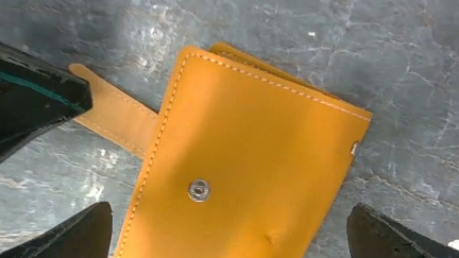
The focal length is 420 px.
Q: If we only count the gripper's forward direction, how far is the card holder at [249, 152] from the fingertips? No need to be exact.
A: About 0.03m along the axis.
